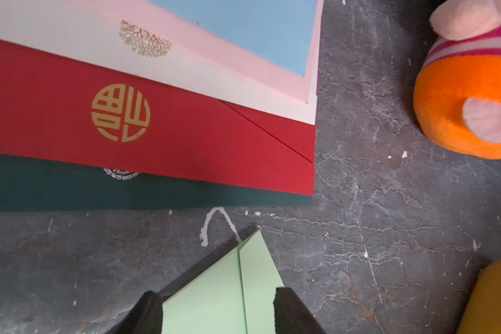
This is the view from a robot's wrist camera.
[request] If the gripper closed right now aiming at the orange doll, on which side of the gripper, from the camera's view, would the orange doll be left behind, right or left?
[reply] Right.
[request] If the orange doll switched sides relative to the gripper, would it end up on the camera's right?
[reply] No.
